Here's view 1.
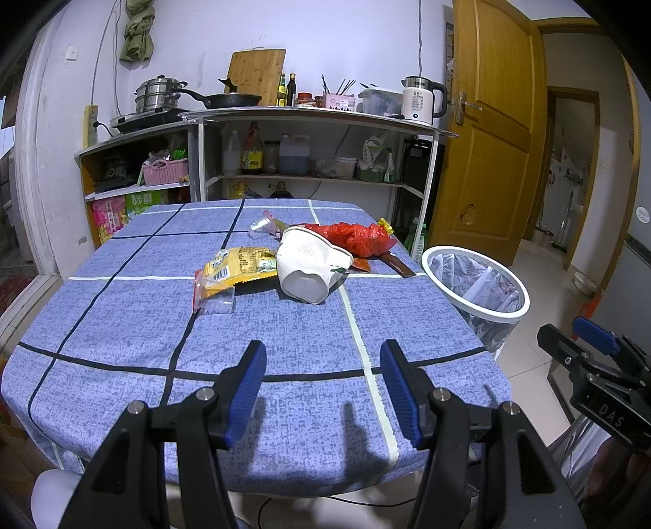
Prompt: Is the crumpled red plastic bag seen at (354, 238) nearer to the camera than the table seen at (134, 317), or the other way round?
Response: Between the table seen at (134, 317) and the crumpled red plastic bag seen at (354, 238), the one that comes first in depth is the table.

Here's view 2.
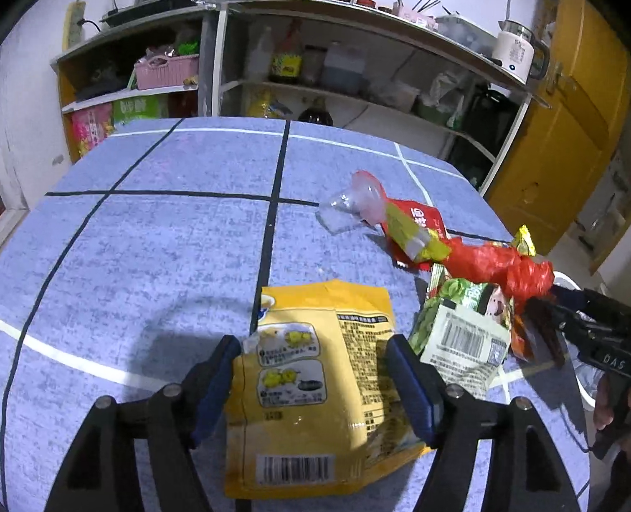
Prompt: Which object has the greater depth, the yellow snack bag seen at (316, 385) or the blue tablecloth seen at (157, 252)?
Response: Of the yellow snack bag seen at (316, 385) and the blue tablecloth seen at (157, 252), the camera is farther from the blue tablecloth.

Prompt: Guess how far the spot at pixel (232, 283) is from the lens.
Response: From the lens, the spot at pixel (232, 283) is about 5.6 inches away.

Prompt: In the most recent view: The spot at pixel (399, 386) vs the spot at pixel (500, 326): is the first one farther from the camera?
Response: No

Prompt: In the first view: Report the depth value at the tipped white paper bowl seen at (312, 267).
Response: The camera sees the tipped white paper bowl seen at (312, 267) at a depth of 10.1 inches.

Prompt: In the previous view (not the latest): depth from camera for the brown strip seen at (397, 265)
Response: The brown strip seen at (397, 265) lies at roughly 14.1 inches from the camera.

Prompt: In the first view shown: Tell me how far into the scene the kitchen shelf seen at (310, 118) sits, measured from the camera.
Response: The kitchen shelf seen at (310, 118) lies at roughly 37.0 inches from the camera.

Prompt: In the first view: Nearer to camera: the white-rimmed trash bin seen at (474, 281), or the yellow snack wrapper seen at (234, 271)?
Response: Between the white-rimmed trash bin seen at (474, 281) and the yellow snack wrapper seen at (234, 271), the one closer to the camera is the yellow snack wrapper.

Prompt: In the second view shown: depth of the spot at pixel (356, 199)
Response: Looking through the camera, the spot at pixel (356, 199) is about 7.7 inches away.

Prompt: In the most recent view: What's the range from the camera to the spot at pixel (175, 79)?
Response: From where the picture was taken, the spot at pixel (175, 79) is about 21.5 inches away.

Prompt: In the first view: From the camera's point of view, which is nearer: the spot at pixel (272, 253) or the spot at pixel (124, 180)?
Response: Of the two, the spot at pixel (272, 253) and the spot at pixel (124, 180), the one nearest the camera is the spot at pixel (272, 253).

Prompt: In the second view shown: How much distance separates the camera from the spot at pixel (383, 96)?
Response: The spot at pixel (383, 96) lies at roughly 33.2 inches from the camera.

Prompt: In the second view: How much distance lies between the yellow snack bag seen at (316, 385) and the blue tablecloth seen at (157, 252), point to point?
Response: The yellow snack bag seen at (316, 385) and the blue tablecloth seen at (157, 252) sit about 5.1 inches from each other.

